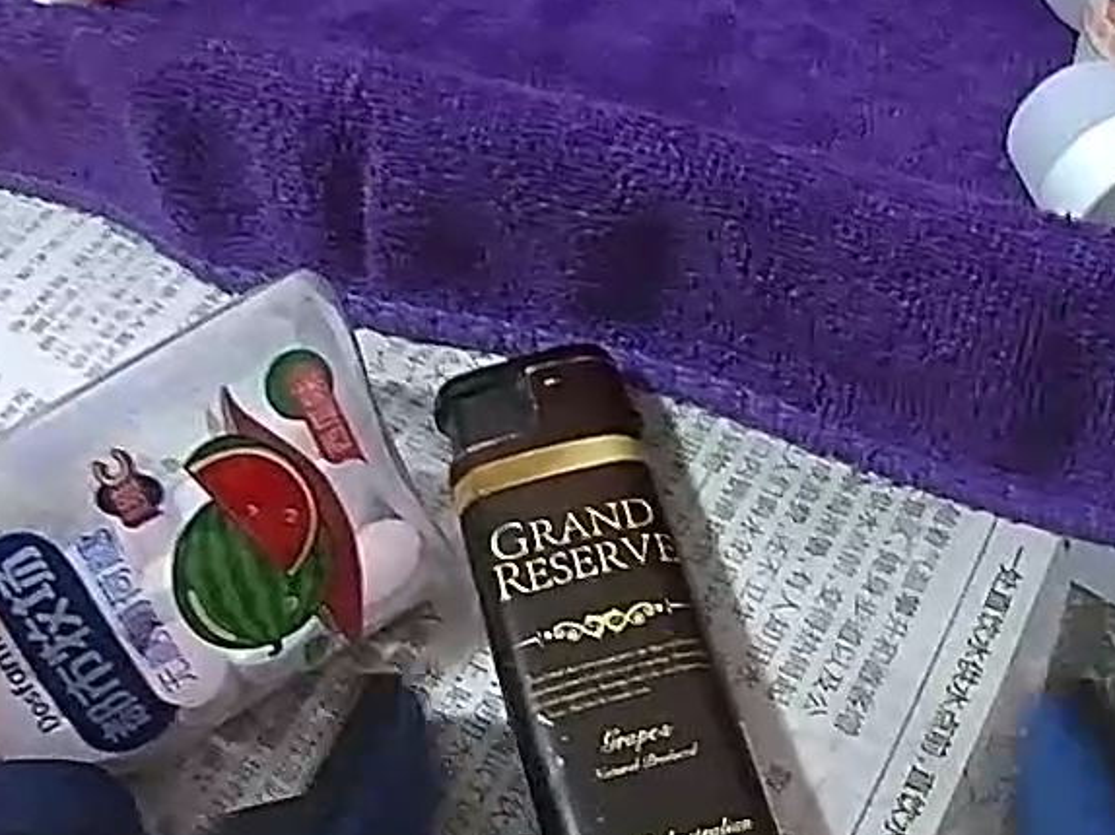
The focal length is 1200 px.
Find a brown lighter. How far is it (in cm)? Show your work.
Location: (649, 692)
Edge pixels: (514, 727), (715, 654)
Size in the image = sqrt((715 - 514)**2 + (727 - 654)**2) = 214 px
True size ~ 2.2 cm
Distance from the camera = focal length * true size / size in the image = 1200 * 2.2 / 214 = 12.3 cm
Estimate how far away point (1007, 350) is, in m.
0.12
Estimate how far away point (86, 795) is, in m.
0.10
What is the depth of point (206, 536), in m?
0.11
